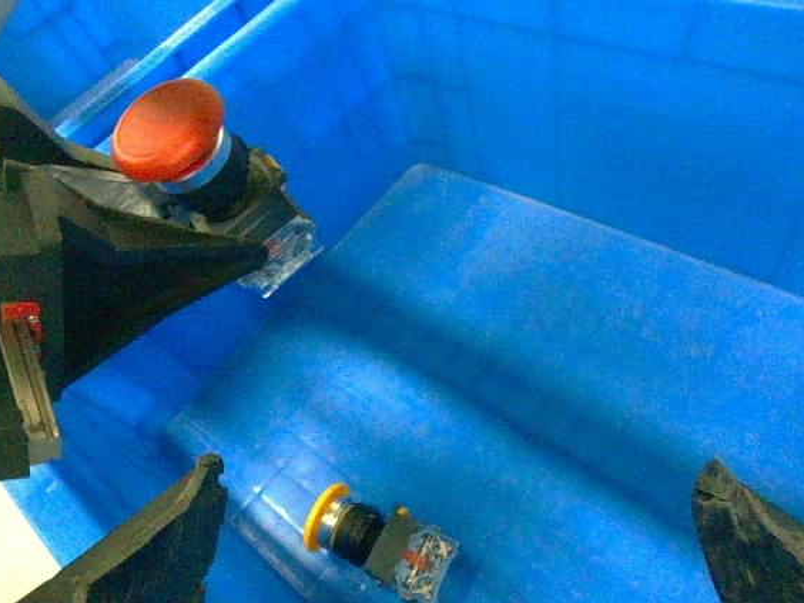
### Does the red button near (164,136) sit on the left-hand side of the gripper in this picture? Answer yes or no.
yes

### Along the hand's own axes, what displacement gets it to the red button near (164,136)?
8.1 cm to the left, 4.3 cm up and 9.9 cm forward

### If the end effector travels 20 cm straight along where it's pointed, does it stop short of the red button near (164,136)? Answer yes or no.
no

